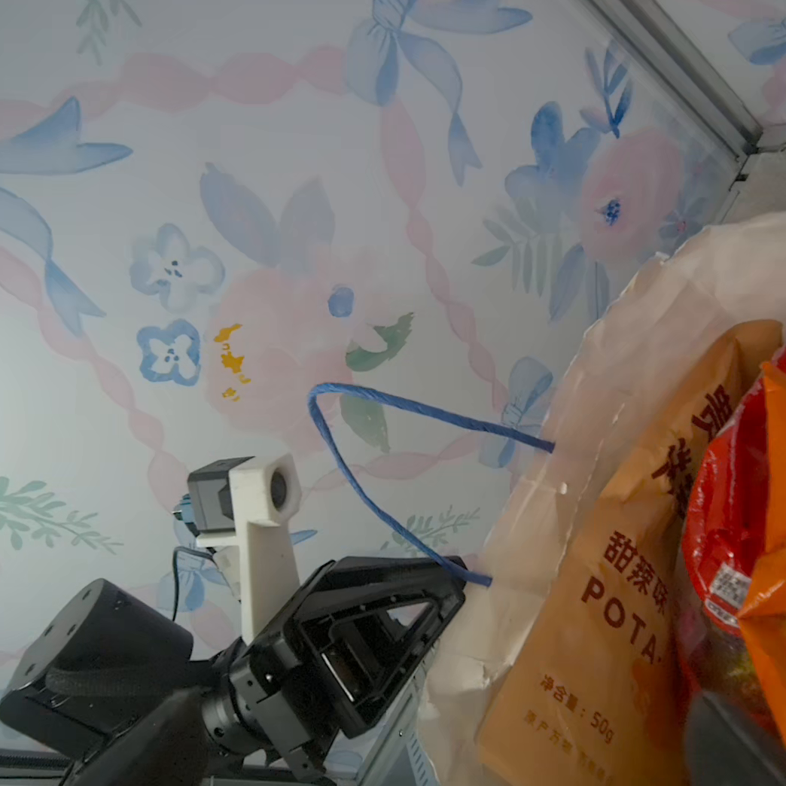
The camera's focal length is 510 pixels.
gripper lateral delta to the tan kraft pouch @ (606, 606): 65 millimetres right
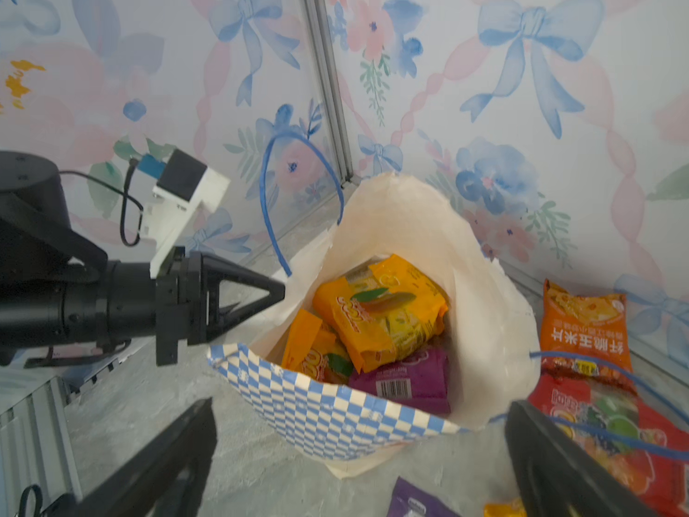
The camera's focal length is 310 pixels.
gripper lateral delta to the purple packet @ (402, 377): 47 millimetres right
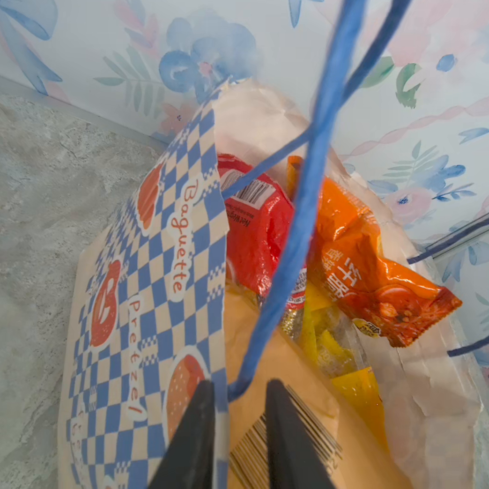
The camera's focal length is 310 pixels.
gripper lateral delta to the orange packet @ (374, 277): 91 millimetres right
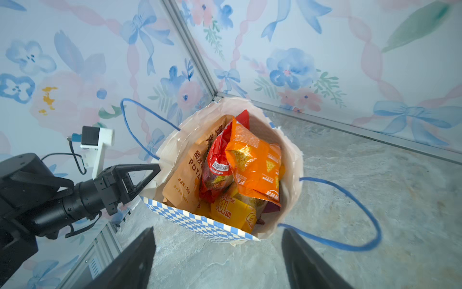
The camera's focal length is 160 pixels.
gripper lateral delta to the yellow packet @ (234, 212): 26 millimetres right
